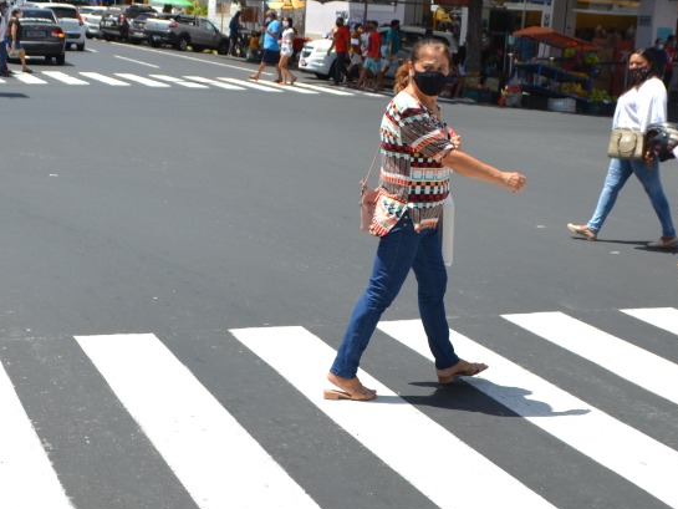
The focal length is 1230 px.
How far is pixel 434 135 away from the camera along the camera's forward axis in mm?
6233

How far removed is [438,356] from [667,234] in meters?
5.09

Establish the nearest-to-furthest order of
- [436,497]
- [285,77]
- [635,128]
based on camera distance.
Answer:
[436,497], [635,128], [285,77]

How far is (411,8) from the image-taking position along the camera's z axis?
46833 mm

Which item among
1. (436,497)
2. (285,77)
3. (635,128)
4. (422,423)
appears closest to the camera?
(436,497)

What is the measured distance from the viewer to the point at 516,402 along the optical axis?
657 cm

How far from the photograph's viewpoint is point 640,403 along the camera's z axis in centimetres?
667

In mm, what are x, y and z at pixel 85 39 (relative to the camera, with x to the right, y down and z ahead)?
(-9383, -7978, 45393)

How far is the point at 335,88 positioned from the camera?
1223 inches

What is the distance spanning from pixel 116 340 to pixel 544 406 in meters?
2.56

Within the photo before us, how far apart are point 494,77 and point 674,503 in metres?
29.9

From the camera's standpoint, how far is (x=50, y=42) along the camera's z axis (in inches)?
1333

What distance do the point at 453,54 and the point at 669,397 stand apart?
29.4 metres

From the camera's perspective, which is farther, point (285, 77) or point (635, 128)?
point (285, 77)

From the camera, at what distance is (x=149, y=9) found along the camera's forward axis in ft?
186

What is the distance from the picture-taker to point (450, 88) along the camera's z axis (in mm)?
31075

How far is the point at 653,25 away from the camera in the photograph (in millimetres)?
34212

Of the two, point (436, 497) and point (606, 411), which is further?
point (606, 411)

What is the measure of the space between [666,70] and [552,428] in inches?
1090

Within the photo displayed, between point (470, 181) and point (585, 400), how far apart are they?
8.35 m

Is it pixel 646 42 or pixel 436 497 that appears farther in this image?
pixel 646 42

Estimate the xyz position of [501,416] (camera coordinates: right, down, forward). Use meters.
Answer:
(0.84, 0.83, 6.34)

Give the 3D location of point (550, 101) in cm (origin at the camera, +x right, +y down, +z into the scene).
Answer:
(507, -367, 2925)
